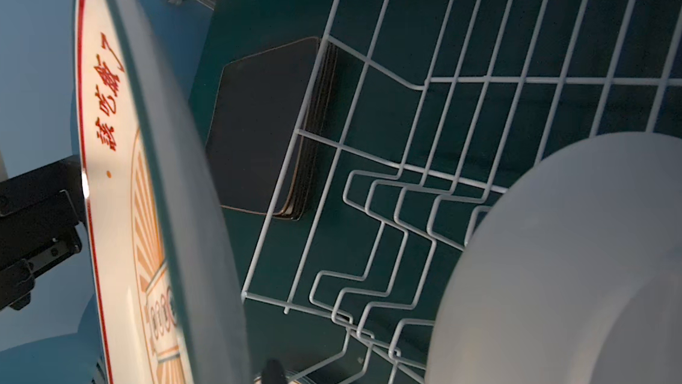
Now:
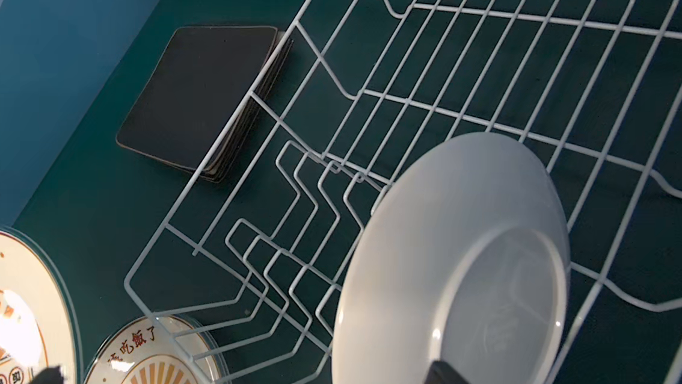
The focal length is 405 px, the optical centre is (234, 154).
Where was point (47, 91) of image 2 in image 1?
hidden
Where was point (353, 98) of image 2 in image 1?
[420, 88]
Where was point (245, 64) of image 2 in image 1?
[293, 86]
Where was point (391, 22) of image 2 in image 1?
out of view
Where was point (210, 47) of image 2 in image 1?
[257, 77]
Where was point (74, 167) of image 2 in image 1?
hidden
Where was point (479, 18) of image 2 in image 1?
out of view
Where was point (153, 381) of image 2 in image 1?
out of view
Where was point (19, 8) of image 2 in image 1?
hidden
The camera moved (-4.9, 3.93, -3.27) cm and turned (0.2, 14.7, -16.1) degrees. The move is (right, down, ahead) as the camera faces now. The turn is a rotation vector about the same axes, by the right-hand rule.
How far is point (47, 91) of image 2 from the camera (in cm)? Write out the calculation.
In image 1: hidden, so can't triangulate
Depth by eye: about 76.1 cm
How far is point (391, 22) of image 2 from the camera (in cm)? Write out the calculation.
In image 1: out of view, so can't triangulate
Depth by eye: about 46.5 cm
